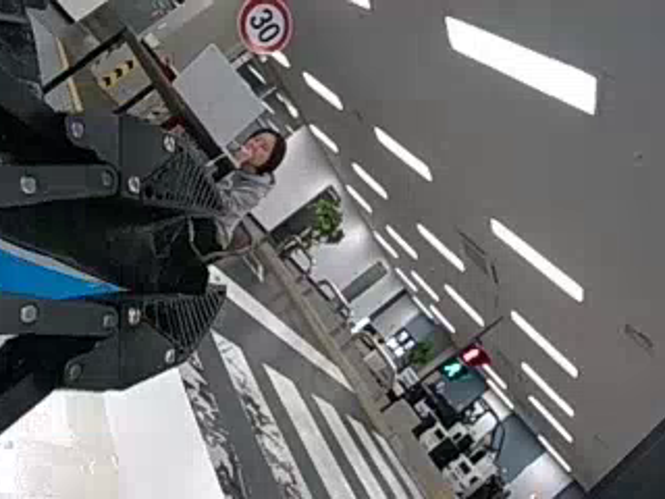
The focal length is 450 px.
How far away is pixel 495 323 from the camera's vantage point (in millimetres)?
6880

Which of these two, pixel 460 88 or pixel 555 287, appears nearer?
pixel 460 88

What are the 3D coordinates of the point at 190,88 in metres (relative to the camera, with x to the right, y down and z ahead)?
(-0.547, -0.624, 1.784)

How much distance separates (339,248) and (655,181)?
6.097 meters

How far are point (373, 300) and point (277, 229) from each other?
220.6 centimetres

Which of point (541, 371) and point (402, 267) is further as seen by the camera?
point (402, 267)

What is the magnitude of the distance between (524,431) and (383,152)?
6650mm

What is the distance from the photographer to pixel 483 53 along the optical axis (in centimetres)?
298.5

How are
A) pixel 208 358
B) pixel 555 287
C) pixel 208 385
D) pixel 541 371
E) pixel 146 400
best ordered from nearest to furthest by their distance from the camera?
1. pixel 146 400
2. pixel 208 385
3. pixel 208 358
4. pixel 555 287
5. pixel 541 371

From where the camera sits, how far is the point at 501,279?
5811 millimetres

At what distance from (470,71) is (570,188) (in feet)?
3.781

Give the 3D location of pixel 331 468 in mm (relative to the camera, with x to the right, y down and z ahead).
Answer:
(-3, 1682, 3462)

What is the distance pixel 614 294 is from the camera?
364.4cm

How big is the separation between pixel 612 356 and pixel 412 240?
153.97 inches

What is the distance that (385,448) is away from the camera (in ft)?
19.102

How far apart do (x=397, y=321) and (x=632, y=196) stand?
18.965ft

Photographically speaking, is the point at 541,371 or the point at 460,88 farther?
the point at 541,371

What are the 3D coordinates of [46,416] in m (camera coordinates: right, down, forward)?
(-0.246, 0.145, 0.408)

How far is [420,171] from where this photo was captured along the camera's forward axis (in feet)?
18.468

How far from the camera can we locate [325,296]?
8.093 m

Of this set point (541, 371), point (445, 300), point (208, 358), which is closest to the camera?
point (208, 358)

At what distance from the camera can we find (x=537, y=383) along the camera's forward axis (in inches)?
290.61

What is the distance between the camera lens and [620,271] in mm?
3334
